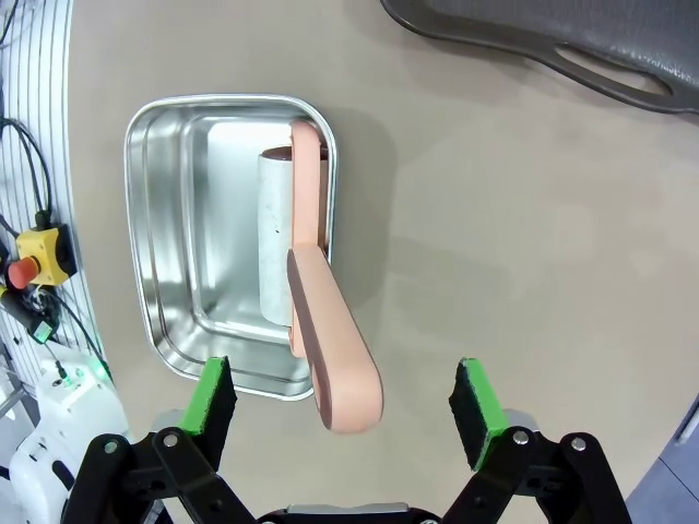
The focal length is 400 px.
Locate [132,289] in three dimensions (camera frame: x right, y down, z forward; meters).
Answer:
(-0.189, 0.017, 0.309)

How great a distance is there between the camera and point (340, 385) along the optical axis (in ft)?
0.359

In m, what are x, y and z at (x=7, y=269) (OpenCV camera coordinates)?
(-0.618, -0.001, 0.520)

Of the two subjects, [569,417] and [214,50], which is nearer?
[214,50]

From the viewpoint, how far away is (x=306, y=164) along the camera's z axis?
0.618 feet

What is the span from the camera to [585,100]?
0.652ft

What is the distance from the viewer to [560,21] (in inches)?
6.99

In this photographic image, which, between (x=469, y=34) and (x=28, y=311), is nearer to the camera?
(x=469, y=34)

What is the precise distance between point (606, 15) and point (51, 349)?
2.848 feet

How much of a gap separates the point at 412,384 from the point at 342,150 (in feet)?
0.598

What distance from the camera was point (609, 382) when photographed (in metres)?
0.269

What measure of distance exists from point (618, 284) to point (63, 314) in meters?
0.747

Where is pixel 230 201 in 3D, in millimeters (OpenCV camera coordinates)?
(-82, -47, 262)

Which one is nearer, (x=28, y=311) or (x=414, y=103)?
(x=414, y=103)

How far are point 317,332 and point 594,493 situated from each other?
0.313ft

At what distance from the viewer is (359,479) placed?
35.5 centimetres

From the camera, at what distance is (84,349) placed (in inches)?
22.15

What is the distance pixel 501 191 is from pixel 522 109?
0.174 feet

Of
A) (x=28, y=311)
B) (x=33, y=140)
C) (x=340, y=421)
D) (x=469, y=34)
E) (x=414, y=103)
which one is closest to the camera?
(x=340, y=421)

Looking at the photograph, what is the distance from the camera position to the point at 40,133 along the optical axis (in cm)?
42.5

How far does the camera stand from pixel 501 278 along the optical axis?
25.3 centimetres

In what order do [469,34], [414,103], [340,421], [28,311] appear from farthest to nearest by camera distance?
[28,311], [414,103], [469,34], [340,421]

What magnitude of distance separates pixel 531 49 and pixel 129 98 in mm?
271
